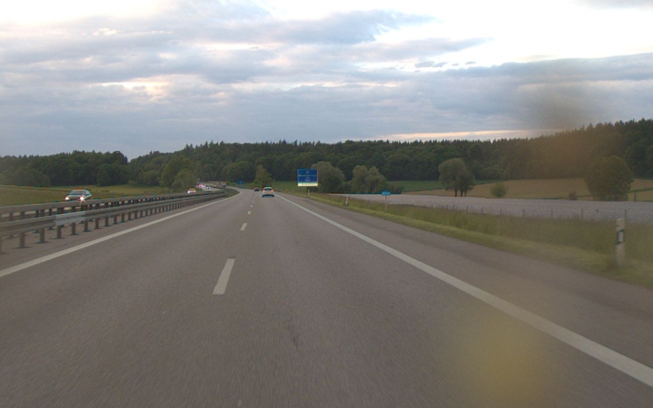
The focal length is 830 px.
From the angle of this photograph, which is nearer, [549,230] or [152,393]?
[152,393]

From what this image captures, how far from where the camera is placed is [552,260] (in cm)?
1848

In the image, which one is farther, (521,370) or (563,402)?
(521,370)

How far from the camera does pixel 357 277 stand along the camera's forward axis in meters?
14.8

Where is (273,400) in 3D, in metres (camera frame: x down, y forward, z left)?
(1.40, 6.23, 0.40)

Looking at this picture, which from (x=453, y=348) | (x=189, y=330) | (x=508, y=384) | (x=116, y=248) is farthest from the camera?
(x=116, y=248)

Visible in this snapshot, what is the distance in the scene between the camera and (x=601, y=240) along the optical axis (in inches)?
819

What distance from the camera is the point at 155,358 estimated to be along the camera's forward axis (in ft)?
24.9

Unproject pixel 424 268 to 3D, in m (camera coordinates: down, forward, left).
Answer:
(1.23, 16.75, -1.95)

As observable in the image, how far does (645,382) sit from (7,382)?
204 inches

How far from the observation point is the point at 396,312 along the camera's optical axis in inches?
417

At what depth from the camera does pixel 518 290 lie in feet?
43.6

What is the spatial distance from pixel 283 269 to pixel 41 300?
574 centimetres

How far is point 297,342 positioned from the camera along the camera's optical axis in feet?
28.0

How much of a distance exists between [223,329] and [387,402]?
3465mm

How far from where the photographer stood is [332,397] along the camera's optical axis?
20.7 feet

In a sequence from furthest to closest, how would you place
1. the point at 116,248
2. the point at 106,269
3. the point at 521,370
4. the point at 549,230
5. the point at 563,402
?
the point at 549,230 → the point at 116,248 → the point at 106,269 → the point at 521,370 → the point at 563,402

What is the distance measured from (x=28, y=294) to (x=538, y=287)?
26.1 ft

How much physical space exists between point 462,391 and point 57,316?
220 inches

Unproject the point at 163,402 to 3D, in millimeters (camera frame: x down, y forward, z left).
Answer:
(1381, 6066, 1191)

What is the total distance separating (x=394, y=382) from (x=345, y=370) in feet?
1.97

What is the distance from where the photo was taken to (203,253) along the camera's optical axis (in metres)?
19.9

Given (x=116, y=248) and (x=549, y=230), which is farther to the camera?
(x=549, y=230)
